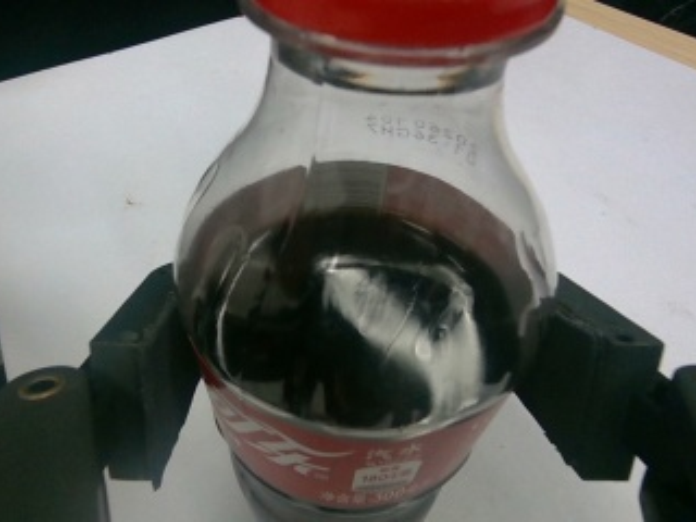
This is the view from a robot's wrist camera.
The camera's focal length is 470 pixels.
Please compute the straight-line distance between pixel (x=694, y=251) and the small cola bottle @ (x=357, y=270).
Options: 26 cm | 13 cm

26 cm

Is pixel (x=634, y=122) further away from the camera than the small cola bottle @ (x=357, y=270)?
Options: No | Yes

Yes

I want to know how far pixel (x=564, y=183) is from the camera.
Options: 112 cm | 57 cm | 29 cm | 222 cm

29 cm

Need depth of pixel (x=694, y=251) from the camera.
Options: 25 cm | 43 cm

25 cm

